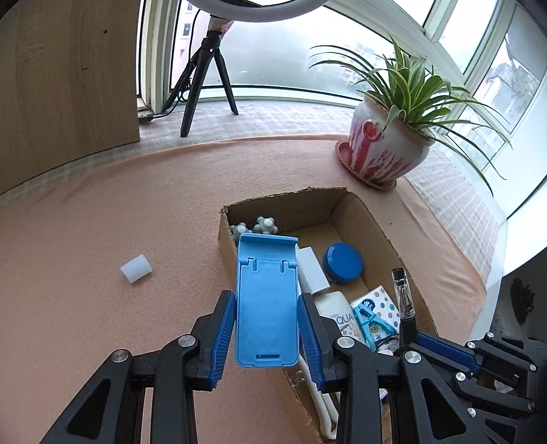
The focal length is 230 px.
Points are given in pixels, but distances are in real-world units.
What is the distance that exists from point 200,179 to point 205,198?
0.037 metres

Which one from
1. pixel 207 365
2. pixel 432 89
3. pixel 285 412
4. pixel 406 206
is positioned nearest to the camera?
pixel 207 365

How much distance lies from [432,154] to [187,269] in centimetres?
99.8

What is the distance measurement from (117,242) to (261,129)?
0.342 metres

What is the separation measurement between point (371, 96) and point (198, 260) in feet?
1.173

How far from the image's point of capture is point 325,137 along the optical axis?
1.575ft

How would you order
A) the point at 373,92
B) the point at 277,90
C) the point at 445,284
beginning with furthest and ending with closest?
the point at 277,90, the point at 373,92, the point at 445,284

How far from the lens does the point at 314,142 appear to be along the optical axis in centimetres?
45.3

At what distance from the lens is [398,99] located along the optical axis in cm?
30.4

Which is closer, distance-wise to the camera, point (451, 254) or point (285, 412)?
point (285, 412)

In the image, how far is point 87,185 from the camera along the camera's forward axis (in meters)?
0.248

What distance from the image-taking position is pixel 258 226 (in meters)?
0.223

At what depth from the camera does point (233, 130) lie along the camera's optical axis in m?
0.414

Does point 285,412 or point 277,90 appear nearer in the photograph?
point 285,412

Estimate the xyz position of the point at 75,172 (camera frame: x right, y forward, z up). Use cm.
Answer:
(-31.4, 25.8, 8.6)

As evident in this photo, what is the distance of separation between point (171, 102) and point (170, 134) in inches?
3.86

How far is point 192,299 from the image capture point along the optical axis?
0.208 m

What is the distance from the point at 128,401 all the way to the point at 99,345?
0.171 metres

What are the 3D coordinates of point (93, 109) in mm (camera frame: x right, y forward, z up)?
(-278, 243, 185)

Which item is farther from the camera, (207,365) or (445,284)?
(445,284)

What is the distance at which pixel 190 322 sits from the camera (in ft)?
0.637

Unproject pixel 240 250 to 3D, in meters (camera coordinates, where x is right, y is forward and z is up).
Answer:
(-0.019, 0.129, -0.016)

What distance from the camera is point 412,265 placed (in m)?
0.322
